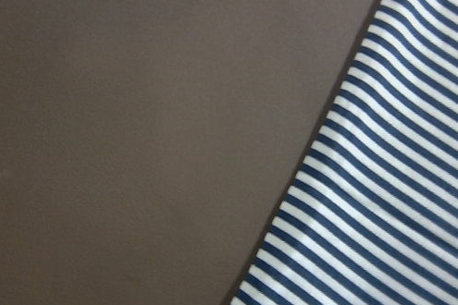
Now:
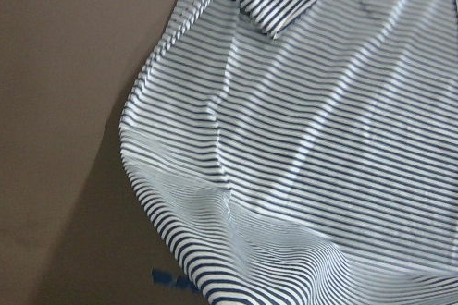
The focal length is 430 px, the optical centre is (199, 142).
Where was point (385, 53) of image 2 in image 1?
out of view
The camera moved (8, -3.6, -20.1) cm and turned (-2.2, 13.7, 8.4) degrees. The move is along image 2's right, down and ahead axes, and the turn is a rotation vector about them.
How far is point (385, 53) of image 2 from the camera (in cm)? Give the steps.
Same point in image 1: out of view, so can't triangulate
Depth ≈ 44.2 cm
